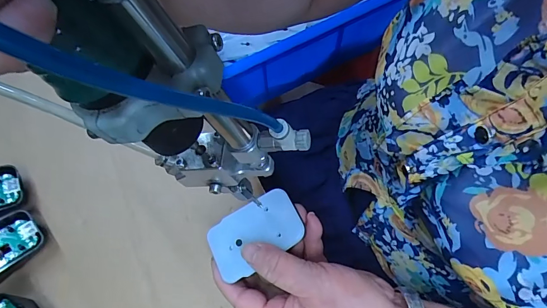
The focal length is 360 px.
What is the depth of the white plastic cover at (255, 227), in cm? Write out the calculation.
Opposite edges: (214, 261), (297, 211)
Real span ≈ 6.9 cm
Span in pixels = √((297 - 214)² + (261 - 211)²) = 97 px
Depth = focal length × real span / span in pixels = 360 × 6.9 / 97 = 25.6 cm
